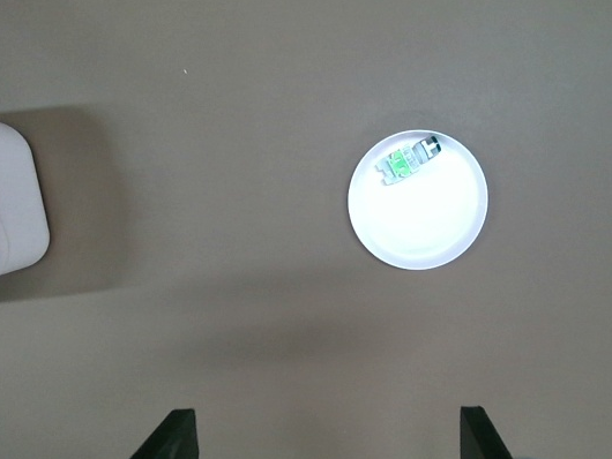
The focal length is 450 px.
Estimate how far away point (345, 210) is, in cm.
61.1
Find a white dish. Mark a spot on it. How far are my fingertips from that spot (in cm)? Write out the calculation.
Where the fingertips would meet: pixel (328, 415), depth ≈ 16.4 cm
White dish: pixel (431, 230), depth ≈ 60.9 cm
Ahead = object depth - fingertip depth = 60.9 - 16.4 = 44.5 cm
Right of the fingertips ≈ 11.0 cm
Down from the fingertips ≈ -9.1 cm
Straight-line distance = √(ahead² + right² + down²) = √(44.5² + 11.0² + (-9.1)²) = 46.7 cm
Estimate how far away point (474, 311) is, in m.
0.63
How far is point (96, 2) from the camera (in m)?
0.58
